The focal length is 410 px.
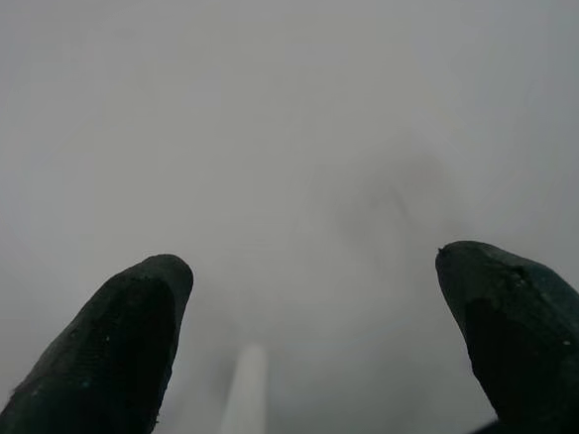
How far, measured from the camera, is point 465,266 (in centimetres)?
8.7

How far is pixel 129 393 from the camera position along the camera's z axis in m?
0.066

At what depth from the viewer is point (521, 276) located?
0.071 meters

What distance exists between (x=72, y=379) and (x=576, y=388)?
0.074 meters

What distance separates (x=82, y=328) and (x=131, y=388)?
1.3 centimetres

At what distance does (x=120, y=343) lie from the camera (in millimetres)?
66

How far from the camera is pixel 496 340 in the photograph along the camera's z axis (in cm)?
7.3

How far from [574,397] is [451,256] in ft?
0.132

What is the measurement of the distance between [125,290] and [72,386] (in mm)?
19

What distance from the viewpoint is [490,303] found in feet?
0.248

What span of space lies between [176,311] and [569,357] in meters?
0.074

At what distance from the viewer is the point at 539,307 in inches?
2.60

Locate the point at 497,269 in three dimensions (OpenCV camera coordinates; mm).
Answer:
(39, 10, 76)

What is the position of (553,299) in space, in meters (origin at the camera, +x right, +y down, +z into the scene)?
(0.044, 0.014, 0.066)

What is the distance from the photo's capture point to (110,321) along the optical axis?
0.222ft

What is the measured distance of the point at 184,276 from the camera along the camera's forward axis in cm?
9.5

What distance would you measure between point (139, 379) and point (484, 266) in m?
0.068

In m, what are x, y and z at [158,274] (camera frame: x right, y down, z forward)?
(-0.026, 0.012, 0.080)
